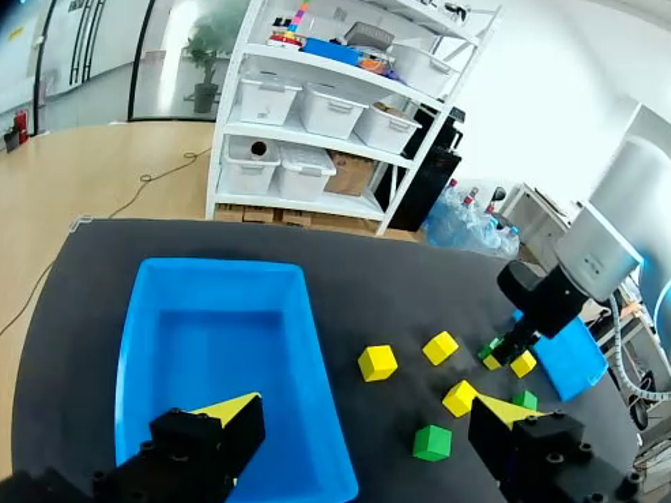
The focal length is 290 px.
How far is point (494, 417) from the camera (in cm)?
8.5
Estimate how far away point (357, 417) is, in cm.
28.2
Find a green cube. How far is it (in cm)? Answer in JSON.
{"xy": [432, 443], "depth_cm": 25.9}
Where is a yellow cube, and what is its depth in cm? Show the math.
Pixel: (377, 363)
Edge pixels: (361, 367), (393, 357)
Size in pixels = √((393 − 361)² + (367 − 357)²) = 34 px
Real size ≈ 3.8 cm
Depth = focal length × real size / size in pixels = 290 × 3.8 / 34 = 32.4 cm
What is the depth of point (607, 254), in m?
0.22
